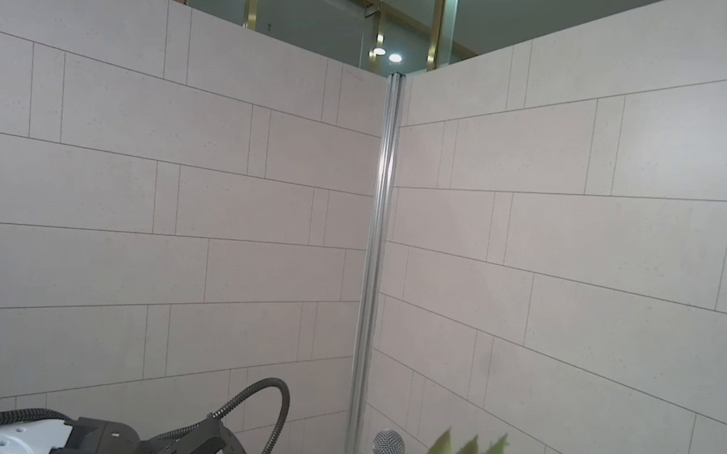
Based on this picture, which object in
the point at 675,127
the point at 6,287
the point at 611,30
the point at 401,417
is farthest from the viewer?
the point at 401,417

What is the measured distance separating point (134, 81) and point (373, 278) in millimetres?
595

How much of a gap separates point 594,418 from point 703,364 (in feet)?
0.518

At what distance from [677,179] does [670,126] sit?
2.55 inches

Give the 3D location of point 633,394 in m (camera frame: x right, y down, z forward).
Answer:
(0.360, 0.209, 0.518)

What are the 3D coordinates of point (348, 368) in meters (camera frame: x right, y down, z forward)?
(-0.037, 0.327, 0.983)

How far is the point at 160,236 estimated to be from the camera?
72.9cm

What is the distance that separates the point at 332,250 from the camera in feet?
3.035

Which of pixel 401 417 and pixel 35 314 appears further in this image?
pixel 401 417

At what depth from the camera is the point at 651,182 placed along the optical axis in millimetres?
517

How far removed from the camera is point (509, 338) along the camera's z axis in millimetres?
675

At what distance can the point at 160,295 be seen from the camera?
73.7 cm

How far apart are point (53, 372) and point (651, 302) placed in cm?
89.7

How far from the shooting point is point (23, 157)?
2.024 ft

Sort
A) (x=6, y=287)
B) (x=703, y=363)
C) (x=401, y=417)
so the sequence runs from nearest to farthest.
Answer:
(x=703, y=363) → (x=6, y=287) → (x=401, y=417)

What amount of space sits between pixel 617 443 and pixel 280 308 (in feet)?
2.089

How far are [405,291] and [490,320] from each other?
0.229 metres

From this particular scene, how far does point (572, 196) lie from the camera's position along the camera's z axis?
602 mm

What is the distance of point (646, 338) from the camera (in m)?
0.509

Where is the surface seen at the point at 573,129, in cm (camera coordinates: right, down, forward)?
(31.7, -13.6, 60.6)

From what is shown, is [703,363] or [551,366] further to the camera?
[551,366]

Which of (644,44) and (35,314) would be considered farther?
(35,314)

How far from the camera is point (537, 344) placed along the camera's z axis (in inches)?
24.87
